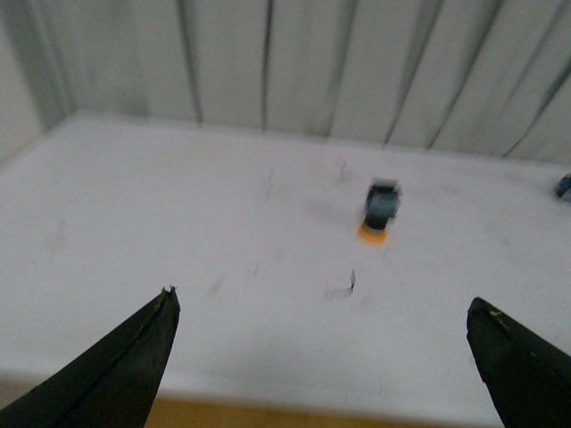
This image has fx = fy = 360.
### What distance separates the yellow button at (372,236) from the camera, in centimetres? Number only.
45.9

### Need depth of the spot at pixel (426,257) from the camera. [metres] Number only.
0.453

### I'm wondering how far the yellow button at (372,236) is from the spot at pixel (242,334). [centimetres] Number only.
21.1

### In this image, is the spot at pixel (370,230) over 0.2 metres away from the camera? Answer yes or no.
Yes.

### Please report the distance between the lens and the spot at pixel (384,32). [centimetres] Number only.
51.6

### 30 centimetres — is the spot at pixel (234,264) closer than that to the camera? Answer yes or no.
No.

